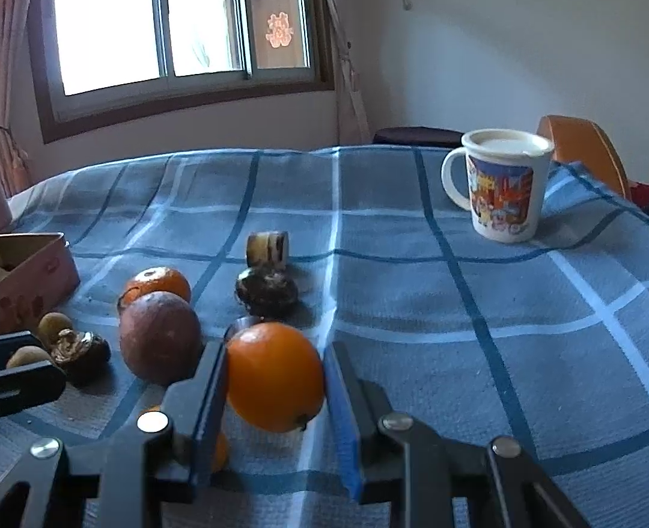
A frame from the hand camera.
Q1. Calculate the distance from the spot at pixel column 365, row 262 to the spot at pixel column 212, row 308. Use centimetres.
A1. Around 12.9 cm, point to point.

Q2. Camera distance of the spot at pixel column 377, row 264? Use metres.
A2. Its depth is about 0.304 m.

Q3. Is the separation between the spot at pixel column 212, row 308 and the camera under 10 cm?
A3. No.

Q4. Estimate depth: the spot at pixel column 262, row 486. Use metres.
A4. 0.133 m.

